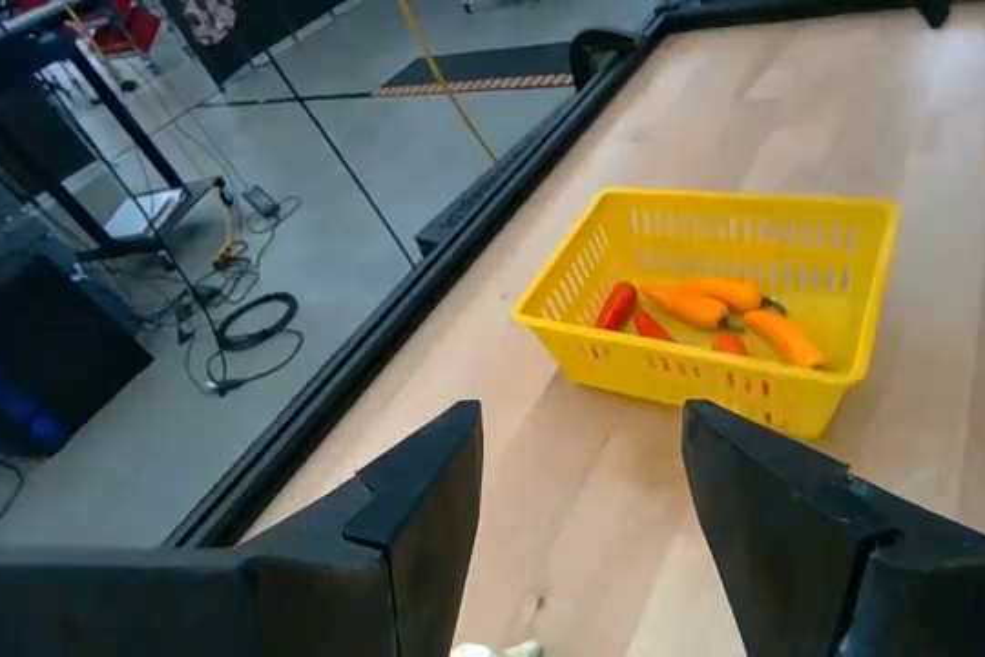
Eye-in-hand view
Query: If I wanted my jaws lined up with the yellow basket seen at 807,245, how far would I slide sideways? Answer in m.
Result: 0.127 meters to the right
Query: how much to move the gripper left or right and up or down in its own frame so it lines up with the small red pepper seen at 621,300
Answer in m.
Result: 0.040 meters to the right, 0.040 meters down
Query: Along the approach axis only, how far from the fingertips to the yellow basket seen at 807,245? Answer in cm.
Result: ~19.5 centimeters
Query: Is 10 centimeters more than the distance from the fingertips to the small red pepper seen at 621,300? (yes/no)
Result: no
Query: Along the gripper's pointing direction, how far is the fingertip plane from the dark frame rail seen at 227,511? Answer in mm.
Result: ~155 millimeters
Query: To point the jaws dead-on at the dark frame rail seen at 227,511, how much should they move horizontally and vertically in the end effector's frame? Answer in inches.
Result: 6.5 inches to the left, 5.2 inches down
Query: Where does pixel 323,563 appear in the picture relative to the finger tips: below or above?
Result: below
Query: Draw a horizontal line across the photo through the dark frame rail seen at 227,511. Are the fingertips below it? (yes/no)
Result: no
